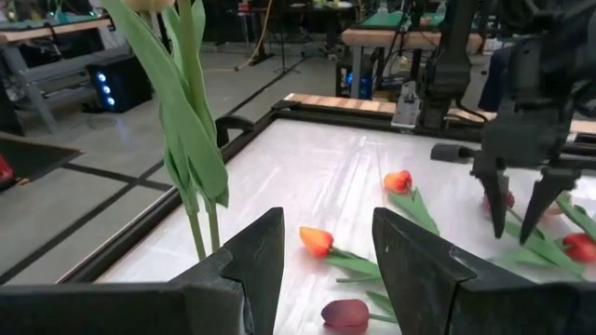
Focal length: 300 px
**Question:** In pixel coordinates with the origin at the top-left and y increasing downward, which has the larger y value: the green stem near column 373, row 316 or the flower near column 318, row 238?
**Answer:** The green stem

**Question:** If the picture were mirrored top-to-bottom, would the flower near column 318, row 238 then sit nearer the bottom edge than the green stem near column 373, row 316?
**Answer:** Yes

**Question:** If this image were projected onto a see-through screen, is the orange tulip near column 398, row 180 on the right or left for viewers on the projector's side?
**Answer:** Right

